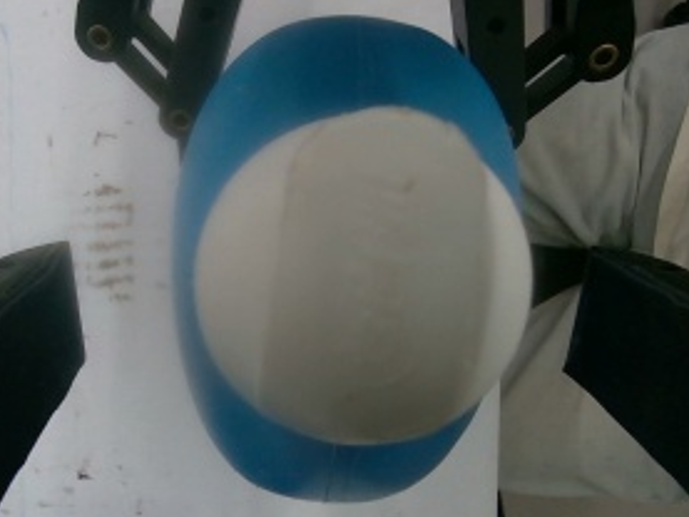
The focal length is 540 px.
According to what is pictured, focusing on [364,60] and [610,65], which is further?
[610,65]

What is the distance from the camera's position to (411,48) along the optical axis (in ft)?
0.237

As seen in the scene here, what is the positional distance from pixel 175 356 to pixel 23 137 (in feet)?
0.546

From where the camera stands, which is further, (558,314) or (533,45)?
(558,314)

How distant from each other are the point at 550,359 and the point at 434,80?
462mm

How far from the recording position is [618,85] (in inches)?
17.84

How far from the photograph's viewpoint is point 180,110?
0.113 meters

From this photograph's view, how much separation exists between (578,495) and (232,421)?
0.514 m

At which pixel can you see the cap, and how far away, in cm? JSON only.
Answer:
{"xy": [359, 277], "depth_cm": 5.8}

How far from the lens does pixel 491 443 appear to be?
34.2cm

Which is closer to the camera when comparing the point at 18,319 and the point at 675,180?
the point at 18,319

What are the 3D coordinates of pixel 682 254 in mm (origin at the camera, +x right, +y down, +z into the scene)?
(255, -3, 448)

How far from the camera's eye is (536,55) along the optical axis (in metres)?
0.117

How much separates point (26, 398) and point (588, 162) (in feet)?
1.522

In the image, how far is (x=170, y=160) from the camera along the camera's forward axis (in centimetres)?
31.8

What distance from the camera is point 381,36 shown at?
7.7 centimetres

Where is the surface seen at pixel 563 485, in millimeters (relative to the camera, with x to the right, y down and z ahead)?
(185, 196, 497)

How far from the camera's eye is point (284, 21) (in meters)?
0.320
